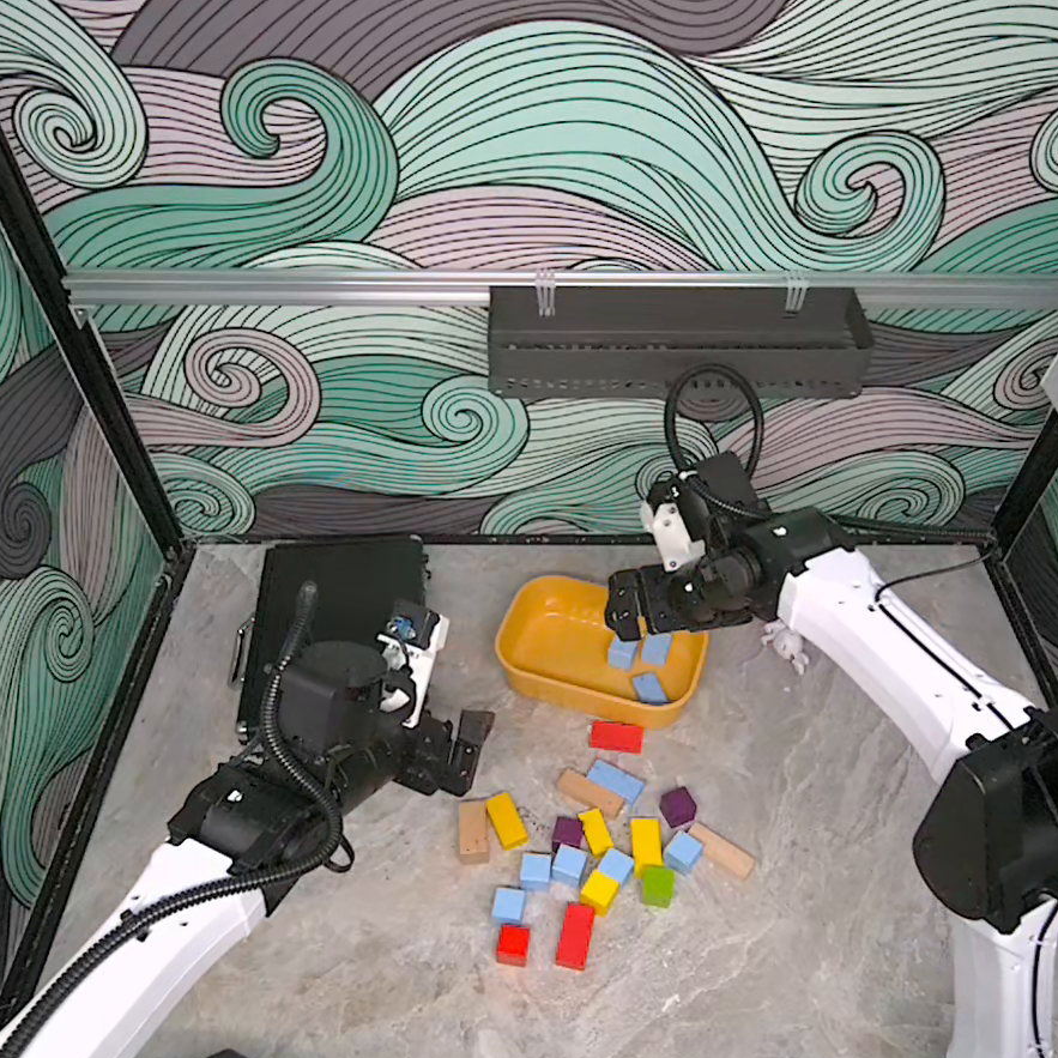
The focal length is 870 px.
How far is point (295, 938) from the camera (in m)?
0.876
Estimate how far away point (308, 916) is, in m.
0.895
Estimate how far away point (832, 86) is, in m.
0.825
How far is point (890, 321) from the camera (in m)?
1.030
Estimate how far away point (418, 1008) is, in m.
0.833
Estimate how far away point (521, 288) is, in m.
0.949
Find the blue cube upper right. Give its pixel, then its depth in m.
(684, 851), 0.908 m
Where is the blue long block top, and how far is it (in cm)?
(616, 779), 98.0 cm
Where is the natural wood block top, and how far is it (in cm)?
(575, 784), 98.2 cm
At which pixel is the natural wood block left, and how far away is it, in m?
(475, 821), 0.934 m
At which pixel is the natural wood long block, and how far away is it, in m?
(724, 851), 0.927 m
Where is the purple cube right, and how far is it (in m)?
(677, 806), 0.948 m
